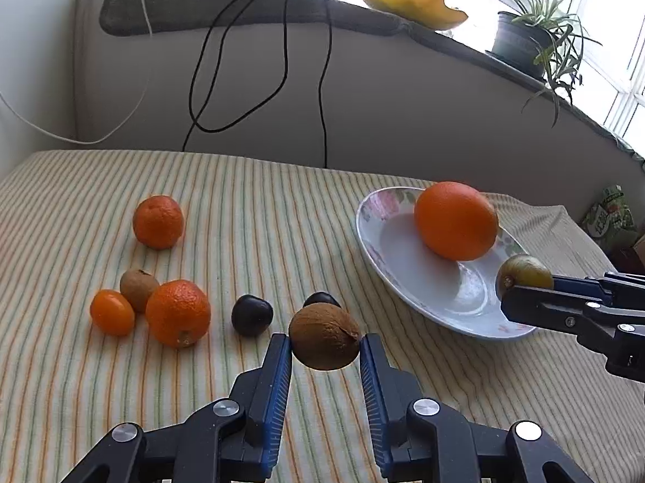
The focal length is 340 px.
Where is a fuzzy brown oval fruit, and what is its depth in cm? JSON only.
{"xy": [326, 335], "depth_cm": 11.3}
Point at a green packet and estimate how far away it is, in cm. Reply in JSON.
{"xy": [608, 220], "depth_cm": 66.4}
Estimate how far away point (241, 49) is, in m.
0.37
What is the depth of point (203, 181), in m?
0.29
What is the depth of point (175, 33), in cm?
34.1
